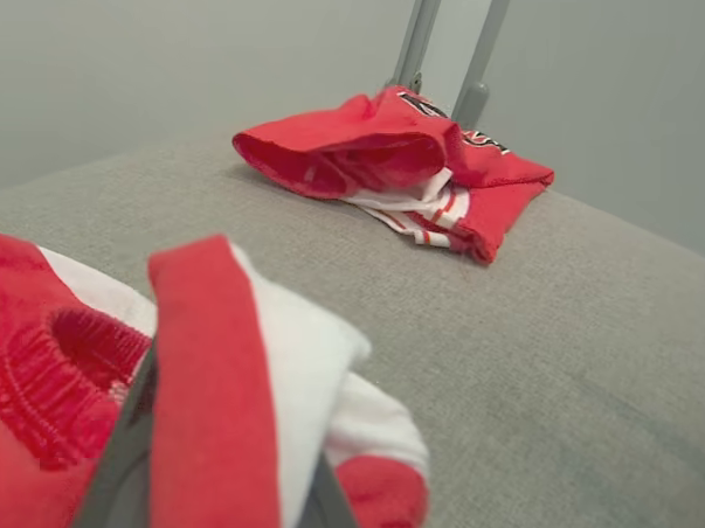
what's the real distance the spot at x=346, y=199 to the spot at x=635, y=361
In centimetres, please. Use a full sentence.

The distance separating the spot at x=346, y=199 and the spot at x=635, y=361 is roughly 17.6 cm.

Of the spot at x=346, y=199 and the spot at x=635, y=361, which lies nearer to the camera? Use a full sentence.

Comparing how far the spot at x=346, y=199 and the spot at x=635, y=361 are from the camera, the nearer is the spot at x=635, y=361.

i need the depth for the spot at x=289, y=66
In centimetres, please. Use a full sentence.

The range from the camera to the spot at x=289, y=66 is 93.2 cm.

Please tell me the depth of the spot at x=643, y=165 as seen from the camera. In centimetres, please. Use a full sentence.

The spot at x=643, y=165 lies at roughly 119.1 cm from the camera.

In this picture, how far from the camera is the spot at x=437, y=402 (centimetres)? Use a full sentence.

The spot at x=437, y=402 has a depth from the camera of 24.3 cm.

Tell me how far it is between the spot at x=593, y=83 and the spot at x=289, y=66. In centimetres, please. Use a full sentence.

Measured point to point, the spot at x=593, y=83 and the spot at x=289, y=66 are 60.1 cm apart.

